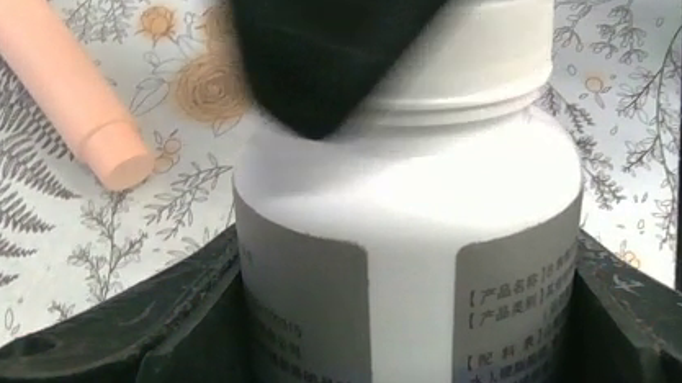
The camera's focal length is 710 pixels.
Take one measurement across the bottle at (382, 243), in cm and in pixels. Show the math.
True size ≈ 4.4 cm
Opposite edges: (239, 243), (574, 243)
Size in pixels = 574 − 239 = 335 px
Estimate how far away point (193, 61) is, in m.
0.366
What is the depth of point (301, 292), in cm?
8.7
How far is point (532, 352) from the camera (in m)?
0.093
